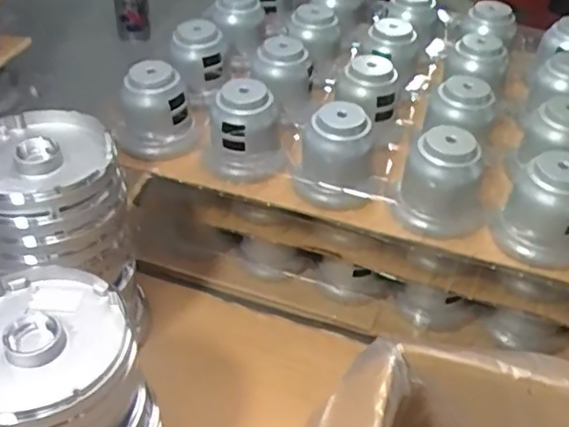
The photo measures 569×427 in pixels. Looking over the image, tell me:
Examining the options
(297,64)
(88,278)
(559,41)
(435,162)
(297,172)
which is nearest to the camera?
(88,278)

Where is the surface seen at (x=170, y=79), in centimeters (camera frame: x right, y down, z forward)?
(-12.1, -14.3, 67.1)

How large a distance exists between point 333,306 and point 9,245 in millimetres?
385

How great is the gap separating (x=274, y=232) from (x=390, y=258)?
0.451 feet

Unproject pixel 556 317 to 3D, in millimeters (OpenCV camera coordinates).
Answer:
(287, 110, 664)

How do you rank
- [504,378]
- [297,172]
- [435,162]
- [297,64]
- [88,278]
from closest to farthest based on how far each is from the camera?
1. [504,378]
2. [88,278]
3. [435,162]
4. [297,172]
5. [297,64]

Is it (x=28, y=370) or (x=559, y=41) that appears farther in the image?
(x=559, y=41)

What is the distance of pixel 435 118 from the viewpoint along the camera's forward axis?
67.7cm

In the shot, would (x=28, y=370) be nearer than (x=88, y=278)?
Yes

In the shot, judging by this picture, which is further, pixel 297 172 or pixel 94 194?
pixel 297 172

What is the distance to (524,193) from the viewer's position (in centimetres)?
57.8

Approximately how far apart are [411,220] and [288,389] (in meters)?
0.228

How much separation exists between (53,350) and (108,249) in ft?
0.469

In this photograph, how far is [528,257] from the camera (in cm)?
59.2

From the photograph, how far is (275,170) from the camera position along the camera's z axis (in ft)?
2.214

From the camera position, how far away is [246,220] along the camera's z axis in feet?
2.430

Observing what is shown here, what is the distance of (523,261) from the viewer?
0.593 m

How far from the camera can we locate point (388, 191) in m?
0.632

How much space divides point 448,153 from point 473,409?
231 mm

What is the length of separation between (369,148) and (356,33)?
305mm

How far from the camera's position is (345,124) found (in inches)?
24.19

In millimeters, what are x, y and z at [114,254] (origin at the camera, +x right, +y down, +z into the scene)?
(-163, 39, 603)

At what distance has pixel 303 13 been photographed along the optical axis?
802 mm
